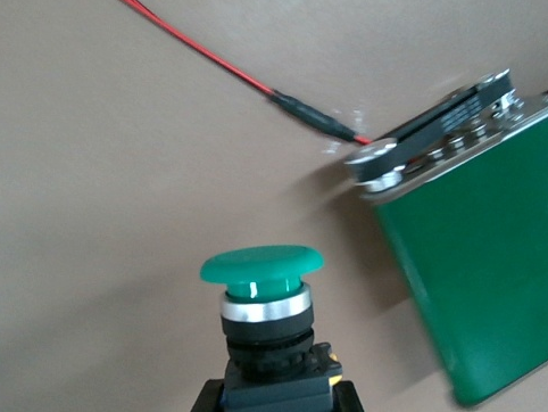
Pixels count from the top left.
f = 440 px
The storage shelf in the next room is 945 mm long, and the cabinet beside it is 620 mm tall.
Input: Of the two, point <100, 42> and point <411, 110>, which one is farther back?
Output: point <411, 110>
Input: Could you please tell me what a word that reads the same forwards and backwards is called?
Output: A palindrome
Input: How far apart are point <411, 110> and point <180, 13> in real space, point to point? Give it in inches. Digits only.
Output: 6.1
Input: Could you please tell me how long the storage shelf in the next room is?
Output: The storage shelf is 945 mm long.
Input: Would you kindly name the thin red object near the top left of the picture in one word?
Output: Wire
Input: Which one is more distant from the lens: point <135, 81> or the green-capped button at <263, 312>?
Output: point <135, 81>
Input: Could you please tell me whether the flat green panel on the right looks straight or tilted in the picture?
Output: Tilted
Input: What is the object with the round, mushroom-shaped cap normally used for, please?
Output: It is normally pressed by hand to operate or signal a machine.
